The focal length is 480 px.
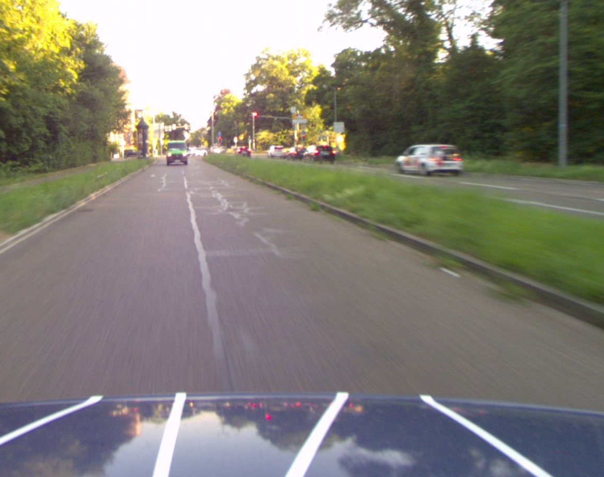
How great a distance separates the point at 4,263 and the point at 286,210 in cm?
732

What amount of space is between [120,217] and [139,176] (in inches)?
682

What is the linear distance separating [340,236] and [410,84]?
3823 centimetres

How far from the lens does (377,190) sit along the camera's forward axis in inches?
524

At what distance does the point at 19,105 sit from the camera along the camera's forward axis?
799 inches

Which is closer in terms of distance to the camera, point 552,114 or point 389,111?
point 552,114

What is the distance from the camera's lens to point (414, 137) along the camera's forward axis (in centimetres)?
4218

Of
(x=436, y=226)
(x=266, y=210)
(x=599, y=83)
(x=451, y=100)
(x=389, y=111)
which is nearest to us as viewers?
(x=436, y=226)

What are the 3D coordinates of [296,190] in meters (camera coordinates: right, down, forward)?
(-0.27, -1.45, 14.95)

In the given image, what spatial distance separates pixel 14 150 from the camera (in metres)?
22.8

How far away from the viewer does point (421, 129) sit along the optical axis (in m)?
40.7

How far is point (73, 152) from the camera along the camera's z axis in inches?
1267

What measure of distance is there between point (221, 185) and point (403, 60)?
25980mm

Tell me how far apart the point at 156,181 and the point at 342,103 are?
33.1m

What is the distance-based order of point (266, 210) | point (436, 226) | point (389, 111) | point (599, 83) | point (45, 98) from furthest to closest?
point (389, 111) > point (45, 98) > point (599, 83) > point (266, 210) > point (436, 226)

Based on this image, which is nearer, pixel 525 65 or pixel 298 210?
pixel 298 210

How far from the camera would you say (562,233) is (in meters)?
7.83

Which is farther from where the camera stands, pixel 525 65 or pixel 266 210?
pixel 525 65

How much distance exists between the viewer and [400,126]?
4350 centimetres

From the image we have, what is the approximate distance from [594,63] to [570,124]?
5.17 meters

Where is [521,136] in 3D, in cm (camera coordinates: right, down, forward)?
(1168, -589, 2986)

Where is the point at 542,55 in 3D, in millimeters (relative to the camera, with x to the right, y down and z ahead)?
(10564, -8473, 24047)

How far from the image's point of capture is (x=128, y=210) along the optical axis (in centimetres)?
1236
